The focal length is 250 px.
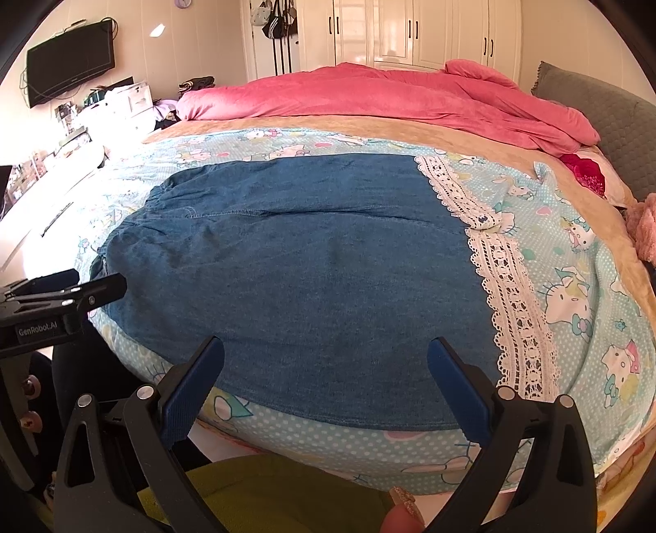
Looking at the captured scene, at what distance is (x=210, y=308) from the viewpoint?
19.3 cm

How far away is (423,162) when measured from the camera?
0.395 metres

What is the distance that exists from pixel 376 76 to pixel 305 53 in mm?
1830

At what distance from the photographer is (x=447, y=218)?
27.3 centimetres

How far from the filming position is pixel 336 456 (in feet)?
0.468

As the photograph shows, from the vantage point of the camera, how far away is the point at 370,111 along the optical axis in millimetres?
673

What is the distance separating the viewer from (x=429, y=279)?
201 mm

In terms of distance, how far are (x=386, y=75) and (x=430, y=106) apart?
443 mm

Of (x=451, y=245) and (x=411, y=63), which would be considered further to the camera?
(x=411, y=63)

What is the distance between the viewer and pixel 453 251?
8.79 inches

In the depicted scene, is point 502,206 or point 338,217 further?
point 502,206

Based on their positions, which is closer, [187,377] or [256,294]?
[187,377]

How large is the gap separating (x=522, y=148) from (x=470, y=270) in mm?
821

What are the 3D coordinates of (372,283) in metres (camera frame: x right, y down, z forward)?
(0.038, 0.012, 0.201)

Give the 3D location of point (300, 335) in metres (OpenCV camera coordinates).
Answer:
(-0.018, 0.047, 0.176)

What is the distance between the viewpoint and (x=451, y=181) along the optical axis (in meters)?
0.357

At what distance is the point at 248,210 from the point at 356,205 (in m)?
0.125
